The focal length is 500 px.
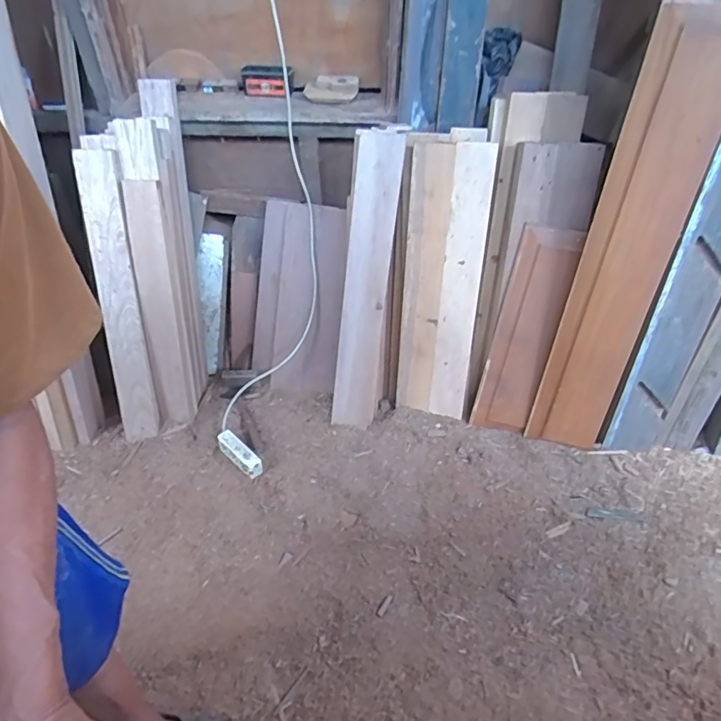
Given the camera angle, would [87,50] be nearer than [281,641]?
No

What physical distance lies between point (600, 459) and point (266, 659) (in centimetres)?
100.5

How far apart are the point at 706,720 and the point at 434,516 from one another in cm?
64.8

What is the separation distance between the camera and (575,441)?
1.48 m

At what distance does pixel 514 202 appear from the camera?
118.3cm

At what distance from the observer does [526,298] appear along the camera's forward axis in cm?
133.6

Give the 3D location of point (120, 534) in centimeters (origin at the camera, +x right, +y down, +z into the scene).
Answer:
(-59.1, 43.0, 124.4)

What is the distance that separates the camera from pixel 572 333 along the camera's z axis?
1336 millimetres

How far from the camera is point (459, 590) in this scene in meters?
1.17

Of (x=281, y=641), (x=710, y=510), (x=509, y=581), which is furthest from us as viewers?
(x=710, y=510)

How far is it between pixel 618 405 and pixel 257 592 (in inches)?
41.54

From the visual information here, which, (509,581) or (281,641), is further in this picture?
(509,581)

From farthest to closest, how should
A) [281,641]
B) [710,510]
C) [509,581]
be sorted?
[710,510], [509,581], [281,641]

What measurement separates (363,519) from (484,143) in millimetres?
934

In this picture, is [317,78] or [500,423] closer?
[317,78]

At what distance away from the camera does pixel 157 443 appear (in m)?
1.39

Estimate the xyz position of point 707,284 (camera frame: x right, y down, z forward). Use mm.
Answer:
(829, -181, 1204)

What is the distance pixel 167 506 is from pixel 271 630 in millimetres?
410

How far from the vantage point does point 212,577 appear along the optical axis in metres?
1.16

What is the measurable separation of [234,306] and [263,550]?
0.75 meters

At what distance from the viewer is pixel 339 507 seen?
130.3 cm

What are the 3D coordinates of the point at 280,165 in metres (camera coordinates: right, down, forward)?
(-0.223, -0.541, 1.401)

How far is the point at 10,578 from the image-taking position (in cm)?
35.2
